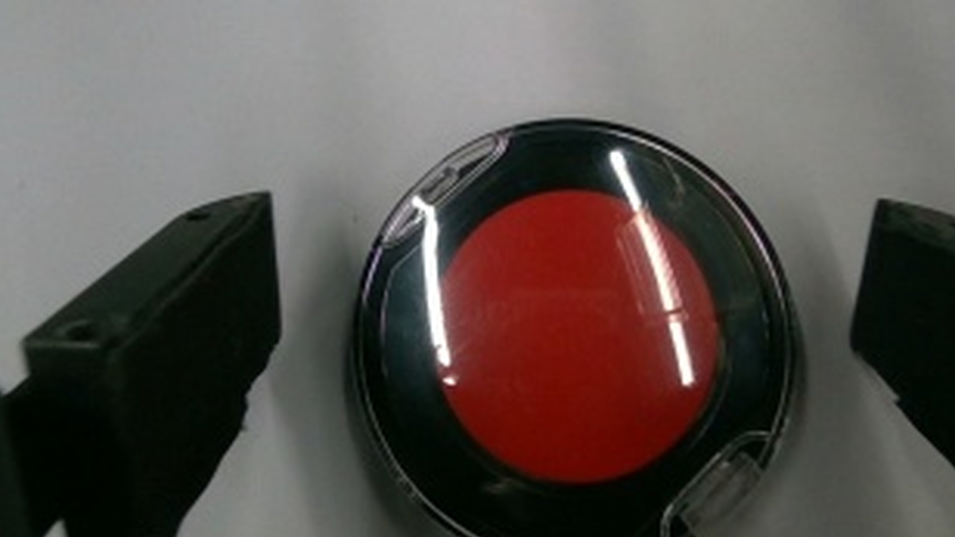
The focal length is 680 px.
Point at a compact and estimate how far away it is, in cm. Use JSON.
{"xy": [578, 346], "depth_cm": 9.6}
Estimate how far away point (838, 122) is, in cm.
11.2
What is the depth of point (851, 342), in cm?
9.9
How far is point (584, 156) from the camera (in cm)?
10.2
